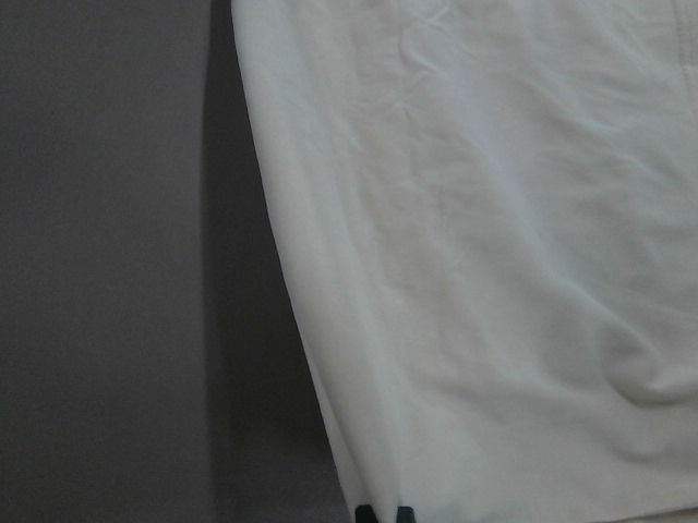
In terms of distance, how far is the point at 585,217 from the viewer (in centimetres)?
25.8

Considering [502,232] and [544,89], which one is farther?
[544,89]

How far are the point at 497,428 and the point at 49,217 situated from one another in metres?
0.201

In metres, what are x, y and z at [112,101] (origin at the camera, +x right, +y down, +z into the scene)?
(-0.100, -0.069, 0.213)

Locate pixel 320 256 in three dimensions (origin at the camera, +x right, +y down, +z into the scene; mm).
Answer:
(-10, -3, 180)

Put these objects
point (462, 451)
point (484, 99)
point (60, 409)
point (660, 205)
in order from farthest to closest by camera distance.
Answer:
point (660, 205) > point (484, 99) > point (462, 451) > point (60, 409)

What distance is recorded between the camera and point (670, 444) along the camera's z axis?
240 millimetres

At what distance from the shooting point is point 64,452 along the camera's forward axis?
0.181m

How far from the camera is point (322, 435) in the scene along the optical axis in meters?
0.205

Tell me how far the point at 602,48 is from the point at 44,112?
0.289 metres

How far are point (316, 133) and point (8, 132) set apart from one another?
0.123 metres

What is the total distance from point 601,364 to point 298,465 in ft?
0.481

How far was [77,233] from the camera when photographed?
198 millimetres

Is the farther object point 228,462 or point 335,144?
point 335,144

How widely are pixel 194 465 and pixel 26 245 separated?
105mm

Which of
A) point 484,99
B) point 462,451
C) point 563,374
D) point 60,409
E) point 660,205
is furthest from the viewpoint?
point 660,205

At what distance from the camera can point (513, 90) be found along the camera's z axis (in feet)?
0.856

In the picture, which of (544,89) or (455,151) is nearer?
(455,151)

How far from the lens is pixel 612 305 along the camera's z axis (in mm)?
250

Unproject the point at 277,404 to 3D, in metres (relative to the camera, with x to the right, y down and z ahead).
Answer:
(-0.029, 0.056, 0.203)

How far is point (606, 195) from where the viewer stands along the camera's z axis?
26.6 centimetres

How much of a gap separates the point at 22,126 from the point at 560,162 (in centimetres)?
24.6

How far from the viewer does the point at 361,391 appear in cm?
16.3
